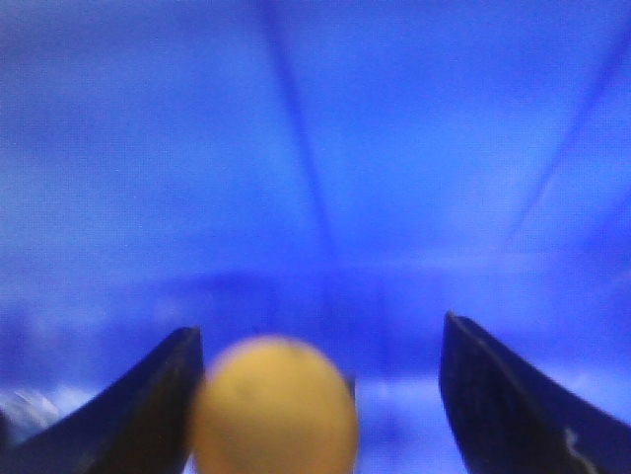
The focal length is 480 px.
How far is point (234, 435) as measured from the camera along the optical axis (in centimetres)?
11.9

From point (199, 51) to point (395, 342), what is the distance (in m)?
0.140

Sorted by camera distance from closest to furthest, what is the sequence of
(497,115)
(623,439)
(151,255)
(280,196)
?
(623,439) → (497,115) → (280,196) → (151,255)

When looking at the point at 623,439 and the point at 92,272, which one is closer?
the point at 623,439

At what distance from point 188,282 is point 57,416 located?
0.074m

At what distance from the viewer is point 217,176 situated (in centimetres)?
13.4

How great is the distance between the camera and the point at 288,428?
0.390ft

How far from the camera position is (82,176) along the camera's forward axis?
13.2cm

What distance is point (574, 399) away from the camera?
79 mm

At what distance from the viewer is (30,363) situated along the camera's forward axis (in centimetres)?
20.9

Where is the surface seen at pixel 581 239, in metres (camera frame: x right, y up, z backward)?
(0.095, -0.005, -0.173)

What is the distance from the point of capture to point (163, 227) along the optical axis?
0.159 m

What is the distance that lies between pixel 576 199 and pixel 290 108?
9.6cm

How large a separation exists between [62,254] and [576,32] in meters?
0.169

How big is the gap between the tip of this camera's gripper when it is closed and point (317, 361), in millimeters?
12

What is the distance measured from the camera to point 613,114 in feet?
0.377

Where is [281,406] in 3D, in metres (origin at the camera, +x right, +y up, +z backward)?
(-0.008, -0.045, -0.121)

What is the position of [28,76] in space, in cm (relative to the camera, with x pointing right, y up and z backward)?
(-5.8, 3.0, -10.0)

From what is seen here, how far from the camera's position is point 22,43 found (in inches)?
3.65

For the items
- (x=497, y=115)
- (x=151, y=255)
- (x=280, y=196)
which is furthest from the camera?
(x=151, y=255)

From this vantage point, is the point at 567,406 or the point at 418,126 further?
the point at 418,126

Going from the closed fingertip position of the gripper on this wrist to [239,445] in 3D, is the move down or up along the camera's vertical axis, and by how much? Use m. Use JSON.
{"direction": "down", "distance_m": 0.021}

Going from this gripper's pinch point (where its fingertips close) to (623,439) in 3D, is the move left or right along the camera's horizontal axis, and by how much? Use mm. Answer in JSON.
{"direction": "right", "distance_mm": 39}

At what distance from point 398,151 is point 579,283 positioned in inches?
4.62

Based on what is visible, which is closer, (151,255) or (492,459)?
(492,459)

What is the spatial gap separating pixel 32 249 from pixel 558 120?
0.169 m

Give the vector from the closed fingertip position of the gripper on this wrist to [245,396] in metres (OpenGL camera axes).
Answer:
(-0.020, -0.011, -0.007)
